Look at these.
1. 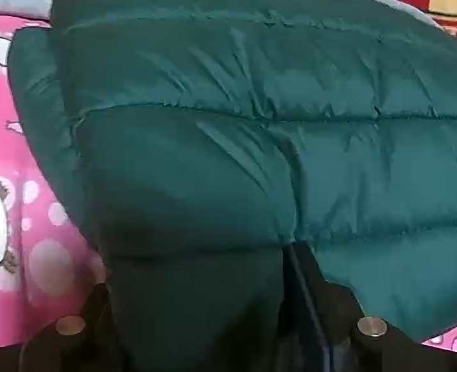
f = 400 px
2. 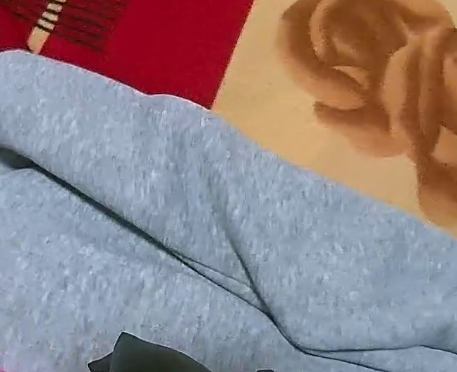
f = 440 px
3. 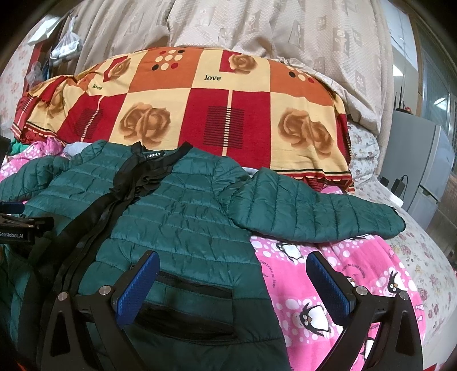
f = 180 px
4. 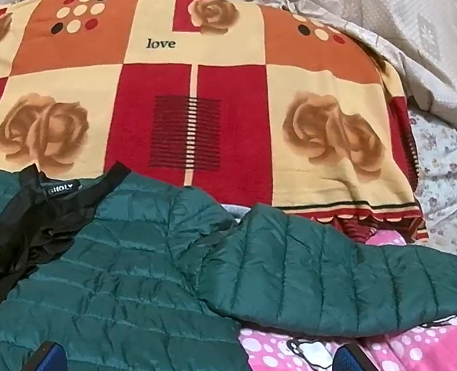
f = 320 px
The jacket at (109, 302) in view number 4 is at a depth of 23.9 cm.
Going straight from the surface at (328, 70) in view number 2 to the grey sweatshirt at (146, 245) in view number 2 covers 17.4 cm.
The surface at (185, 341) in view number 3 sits 11.2 cm from the camera.
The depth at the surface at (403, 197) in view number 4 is 46.2 cm.
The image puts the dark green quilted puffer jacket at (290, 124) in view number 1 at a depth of 11.8 cm.
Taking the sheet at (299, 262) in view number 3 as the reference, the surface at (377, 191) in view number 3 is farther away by 24.1 cm.
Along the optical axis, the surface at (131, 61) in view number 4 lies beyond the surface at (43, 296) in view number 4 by 34.7 cm.
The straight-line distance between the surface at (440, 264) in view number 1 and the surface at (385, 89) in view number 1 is 6.5 cm.
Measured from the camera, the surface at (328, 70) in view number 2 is 29.1 cm away.
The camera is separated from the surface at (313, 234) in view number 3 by 29.3 cm.
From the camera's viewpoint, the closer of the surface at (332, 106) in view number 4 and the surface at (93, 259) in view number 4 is the surface at (93, 259) in view number 4.
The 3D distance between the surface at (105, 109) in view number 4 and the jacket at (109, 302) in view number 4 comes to 39.2 cm.
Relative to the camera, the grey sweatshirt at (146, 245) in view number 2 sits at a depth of 21.8 cm.
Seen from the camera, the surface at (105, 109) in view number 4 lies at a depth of 53.1 cm.
